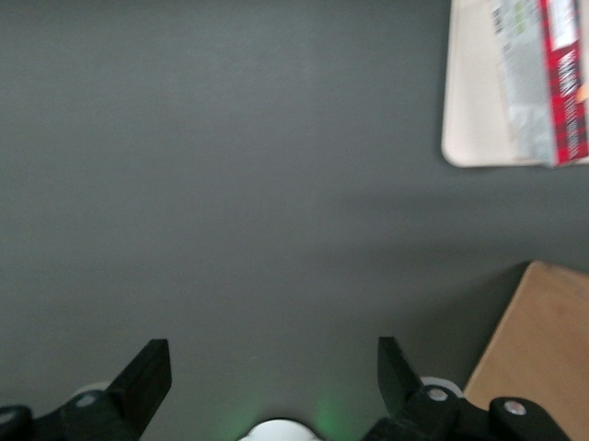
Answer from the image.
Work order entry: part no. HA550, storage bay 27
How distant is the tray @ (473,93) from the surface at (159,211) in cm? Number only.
51.3
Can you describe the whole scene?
A mostly bare, dark grey surface is seen from above, with two black gripper fingers at the bottom edge and a white rounded shape between them. A pale tray holding a packet with red plaid and silvery-grey parts sits in the upper right, and part of a light brown wood-like board shows in the lower right.
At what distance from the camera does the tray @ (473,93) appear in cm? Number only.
49.3
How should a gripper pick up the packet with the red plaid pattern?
Grasp it gently by its edges so the wrapper isn't crushed or torn.
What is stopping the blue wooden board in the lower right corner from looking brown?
Nothing; the board is light brown, not blue.
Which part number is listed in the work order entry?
The part number listed is HA550.
